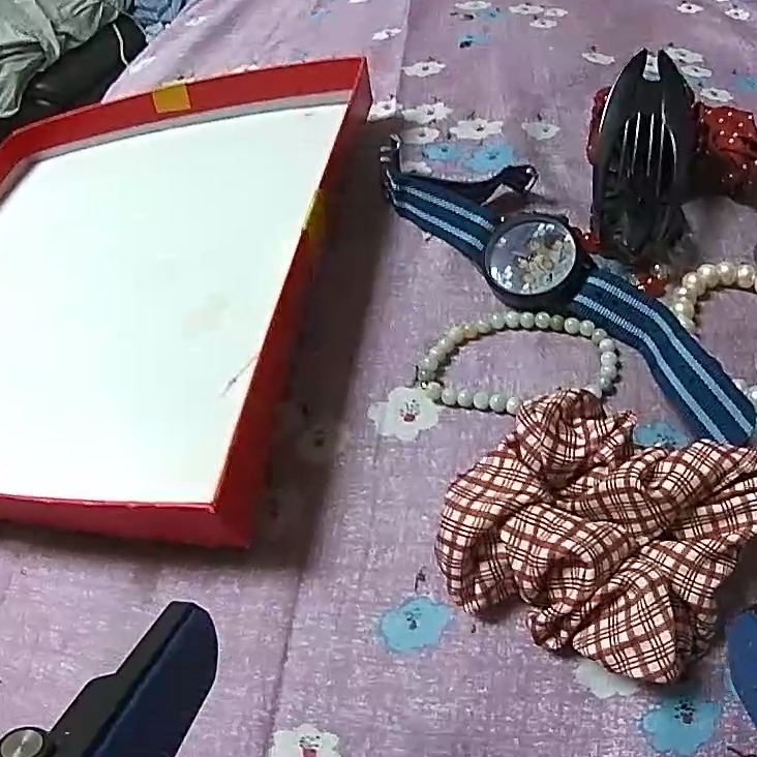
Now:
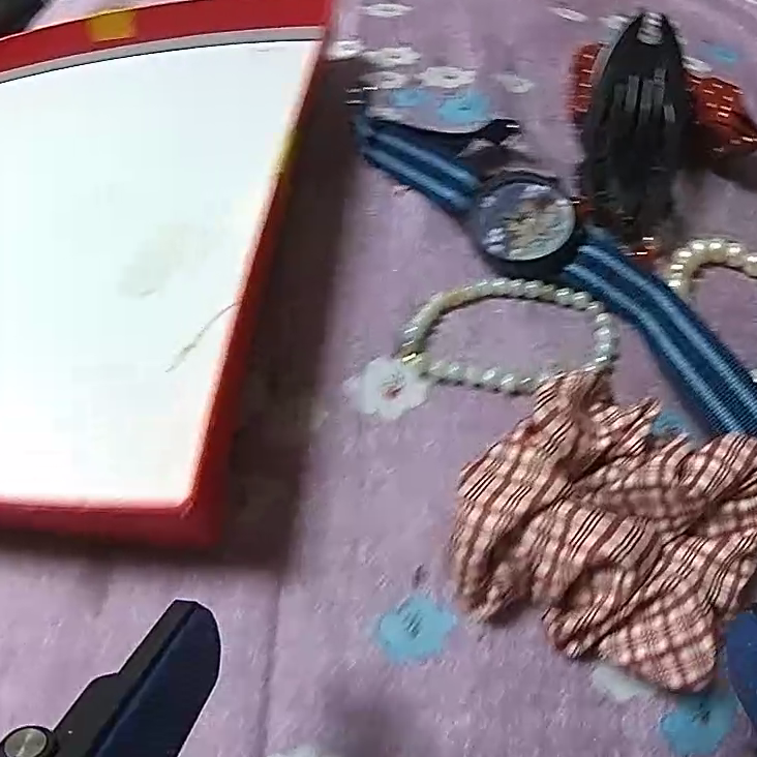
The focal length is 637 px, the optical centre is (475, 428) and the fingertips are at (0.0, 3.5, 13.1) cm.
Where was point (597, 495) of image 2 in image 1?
[576, 501]
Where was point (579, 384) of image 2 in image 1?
[559, 400]
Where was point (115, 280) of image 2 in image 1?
[171, 324]
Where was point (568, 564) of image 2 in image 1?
[537, 560]
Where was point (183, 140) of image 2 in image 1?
[233, 201]
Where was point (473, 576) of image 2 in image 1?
[457, 572]
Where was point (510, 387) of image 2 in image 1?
[514, 409]
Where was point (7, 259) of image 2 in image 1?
[81, 307]
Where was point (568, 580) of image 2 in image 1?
[538, 576]
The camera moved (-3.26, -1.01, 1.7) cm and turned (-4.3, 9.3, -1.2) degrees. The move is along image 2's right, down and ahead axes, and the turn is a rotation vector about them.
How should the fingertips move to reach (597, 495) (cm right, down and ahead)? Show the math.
Match in image 1: (576, 501)
Lens distortion: small
With the camera's turn undone = (576, 501) rotated by (4.3, -9.3, 1.2) degrees = (470, 453)
Disparity in x = 470 - 597 = -127 px
Pixels from centre = 470 - 475 = -5 px
Depth = (focal length * move right - pixels from centre * move ahead) / disparity = (637 * (-3.26) - (-5) * 1.7) / (-127) = (-2076.62 - (-8.5)) / (-127) = -2068.12 / (-127) = 16.3 cm
Right of the camera = (x - centre x) * depth / focal length = (597 - 475) * 16.3 / 637 = 3.1 cm
Down from the camera = (y - centre y) * depth / focal length = (495 - 428) * 16.3 / 637 = 1.7 cm
From the fingertips = (right, down, depth) - fingertips = (3.1, 1.7, 16.3) - (0.0, 3.5, 13.1) = (3.1, -1.8, 3.2) cm
Would the fingertips close on that exact spot? no
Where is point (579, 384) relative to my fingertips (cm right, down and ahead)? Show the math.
Match in image 1: (559, 400)
Lens distortion: small
With the camera's turn undone = (559, 400) rotated by (4.3, -9.3, 1.2) degrees = (456, 353)
Disparity in x = 456 - 579 = -123 px
Pixels from centre = 456 - 475 = -19 px
Depth = (focal length * move right - pixels from centre * move ahead) / disparity = (637 * (-3.26) - (-19) * 1.7) / (-123) = (-2076.62 - (-32.3)) / (-123) = -2044.32 / (-123) = 16.6 cm
Right of the camera = (x - centre x) * depth / focal length = (579 - 475) * 16.6 / 637 = 2.7 cm
Down from the camera = (y - centre y) * depth / focal length = (384 - 428) * 16.6 / 637 = -1.1 cm
From the fingertips = (right, down, depth) - fingertips = (2.7, -1.1, 16.6) - (0.0, 3.5, 13.1) = (2.7, -4.6, 3.5) cm
Would the fingertips close on that exact spot? no
